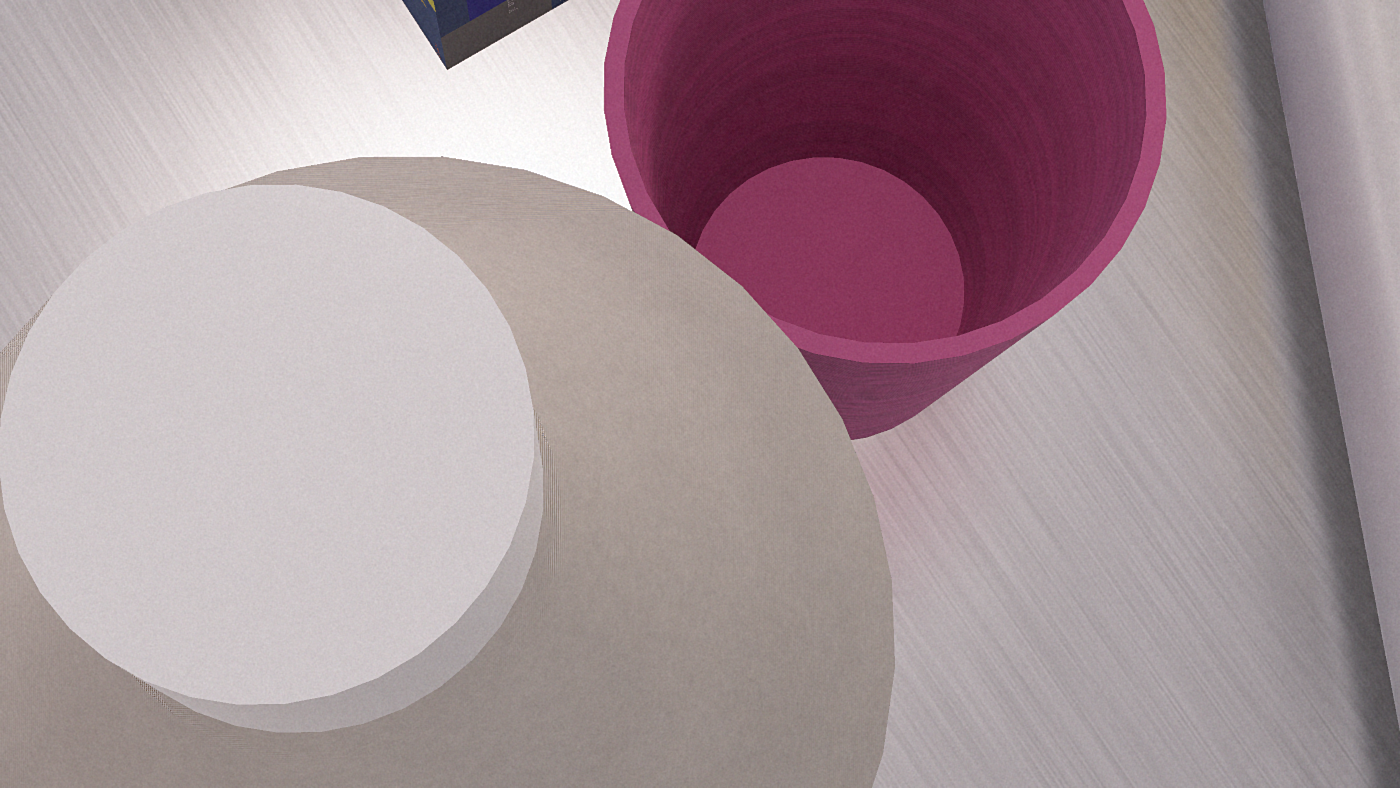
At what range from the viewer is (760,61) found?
42.0cm

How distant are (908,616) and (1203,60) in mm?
126

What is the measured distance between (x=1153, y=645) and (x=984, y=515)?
0.039 meters

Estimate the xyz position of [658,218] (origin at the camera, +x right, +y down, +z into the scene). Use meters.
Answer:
(-0.006, -0.025, 0.350)

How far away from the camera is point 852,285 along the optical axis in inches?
18.07

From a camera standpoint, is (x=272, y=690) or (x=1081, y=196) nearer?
(x=272, y=690)

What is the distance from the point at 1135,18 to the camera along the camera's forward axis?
36.0 cm

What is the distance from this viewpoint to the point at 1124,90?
1.202 feet

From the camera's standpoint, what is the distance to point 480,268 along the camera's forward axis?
7.11 inches

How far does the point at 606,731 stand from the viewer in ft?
0.560

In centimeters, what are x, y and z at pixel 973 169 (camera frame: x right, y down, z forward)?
(5.0, -4.1, 43.8)

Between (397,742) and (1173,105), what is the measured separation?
13.62 inches

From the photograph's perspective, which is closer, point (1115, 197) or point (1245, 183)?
point (1115, 197)

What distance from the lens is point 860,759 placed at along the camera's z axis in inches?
8.15

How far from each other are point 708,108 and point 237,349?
28.9cm

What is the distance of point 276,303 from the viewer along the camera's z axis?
0.138 metres

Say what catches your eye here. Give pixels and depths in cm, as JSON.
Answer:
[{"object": "cup", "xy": [891, 168], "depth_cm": 46.2}]

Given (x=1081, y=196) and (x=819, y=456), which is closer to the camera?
(x=819, y=456)
